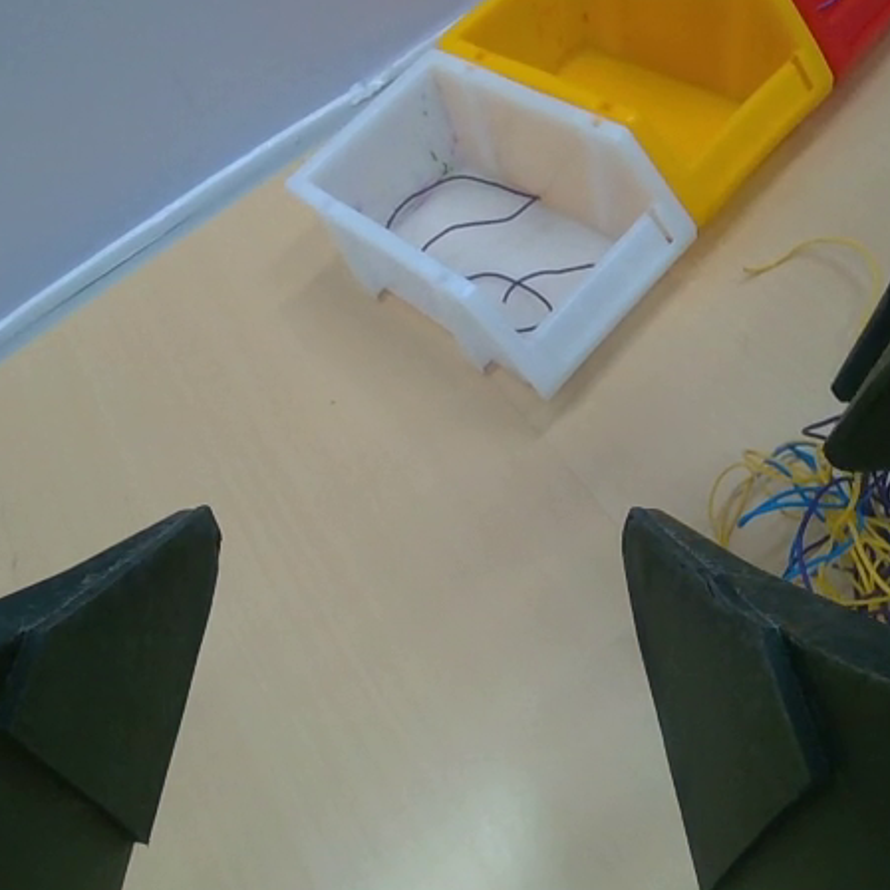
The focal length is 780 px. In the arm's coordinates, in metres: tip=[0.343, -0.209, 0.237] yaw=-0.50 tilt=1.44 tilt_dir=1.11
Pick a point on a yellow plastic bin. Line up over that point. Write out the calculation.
Yellow plastic bin: at (692, 50)
Spot straight below the gripper: (571, 734)
Offset right in the image: about 0.110 m
Offset up in the image: about 0.371 m
Image right, in the arm's axes = (cos(yaw), sin(yaw)) = (cos(-0.50), sin(-0.50)) = (0.878, -0.479)
Image up, in the arm's axes = (-sin(yaw), cos(yaw)) = (0.479, 0.878)
Move = offset right * image right + offset up * image up = 0.110 * (0.878, -0.479) + 0.371 * (0.479, 0.878) = (0.274, 0.273) m
Target = tip + move = (0.343, -0.209) + (0.274, 0.273) = (0.617, 0.064) m
Length of the move = sqrt(0.274^2 + 0.273^2) = 0.387 m
Already lined up (within 0.02 m)? 0.387 >= 0.02, so no
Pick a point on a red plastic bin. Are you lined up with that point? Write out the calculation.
Red plastic bin: at (847, 14)
Spot straight below the gripper: (571, 734)
Offset right in the image: about 0.189 m
Offset up in the image: about 0.349 m
Image right, in the arm's axes = (cos(yaw), sin(yaw)) = (cos(-0.50), sin(-0.50)) = (0.878, -0.479)
Image up, in the arm's axes = (-sin(yaw), cos(yaw)) = (0.479, 0.878)
Move = offset right * image right + offset up * image up = 0.189 * (0.878, -0.479) + 0.349 * (0.479, 0.878) = (0.333, 0.216) m
Target = tip + move = (0.343, -0.209) + (0.333, 0.216) = (0.676, 0.007) m
Length of the move = sqrt(0.333^2 + 0.216^2) = 0.397 m
Lined up (within 0.02 m)? 0.397 >= 0.02, so no
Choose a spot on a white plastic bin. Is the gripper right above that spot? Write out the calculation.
White plastic bin: at (583, 223)
Spot straight below the gripper: (571, 734)
Offset right in the image: about 0.033 m
Offset up in the image: about 0.276 m
Image right, in the arm's axes = (cos(yaw), sin(yaw)) = (cos(-0.50), sin(-0.50)) = (0.878, -0.479)
Image up, in the arm's axes = (-sin(yaw), cos(yaw)) = (0.479, 0.878)
Move = offset right * image right + offset up * image up = 0.033 * (0.878, -0.479) + 0.276 * (0.479, 0.878) = (0.161, 0.227) m
Target = tip + move = (0.343, -0.209) + (0.161, 0.227) = (0.504, 0.018) m
Length of the move = sqrt(0.161^2 + 0.227^2) = 0.278 m
Lined up (within 0.02 m)? 0.278 >= 0.02, so no
